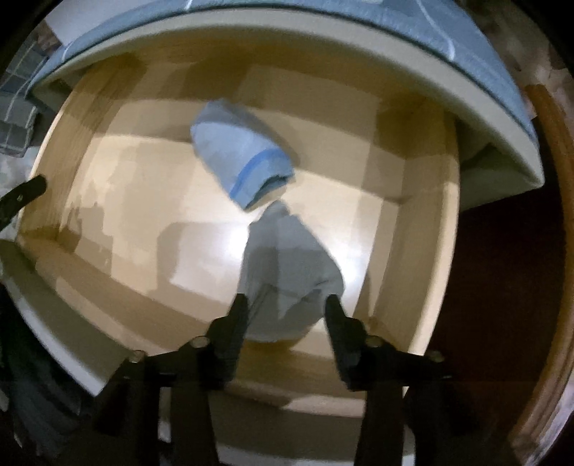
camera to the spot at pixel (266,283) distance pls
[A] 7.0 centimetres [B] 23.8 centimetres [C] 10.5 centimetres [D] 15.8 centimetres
[D]
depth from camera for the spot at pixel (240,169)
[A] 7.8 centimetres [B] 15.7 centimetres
[B]
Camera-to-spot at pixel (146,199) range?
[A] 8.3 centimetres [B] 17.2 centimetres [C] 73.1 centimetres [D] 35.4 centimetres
[B]
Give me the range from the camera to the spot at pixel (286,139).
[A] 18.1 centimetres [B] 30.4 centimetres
[A]
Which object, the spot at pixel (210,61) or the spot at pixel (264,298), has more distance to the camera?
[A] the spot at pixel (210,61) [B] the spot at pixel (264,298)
[A]
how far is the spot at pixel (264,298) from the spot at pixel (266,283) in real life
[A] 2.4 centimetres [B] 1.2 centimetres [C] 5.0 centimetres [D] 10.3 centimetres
[B]
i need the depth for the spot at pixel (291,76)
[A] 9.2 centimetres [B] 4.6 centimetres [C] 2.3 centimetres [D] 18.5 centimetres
[D]
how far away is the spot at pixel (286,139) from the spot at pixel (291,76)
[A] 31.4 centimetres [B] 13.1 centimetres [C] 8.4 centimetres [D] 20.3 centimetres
[C]
